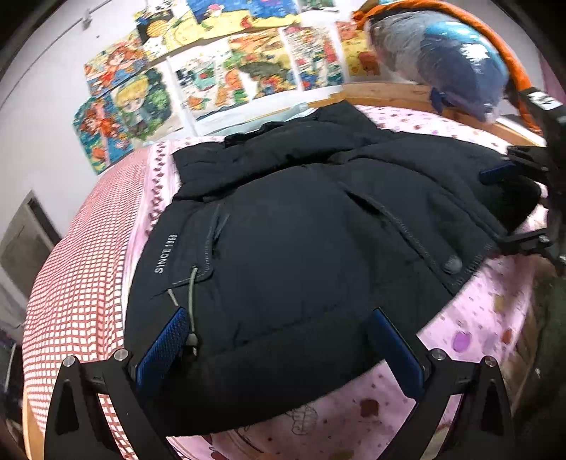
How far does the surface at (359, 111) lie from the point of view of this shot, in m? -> About 0.473 meters
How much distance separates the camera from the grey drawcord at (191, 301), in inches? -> About 4.7 inches
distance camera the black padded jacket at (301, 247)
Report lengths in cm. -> About 13.8 centimeters
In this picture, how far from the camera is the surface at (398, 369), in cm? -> About 7.0 centimeters
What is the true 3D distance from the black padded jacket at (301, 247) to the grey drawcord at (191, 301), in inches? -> About 3.0 inches
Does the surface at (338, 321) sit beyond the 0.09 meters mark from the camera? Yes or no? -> Yes
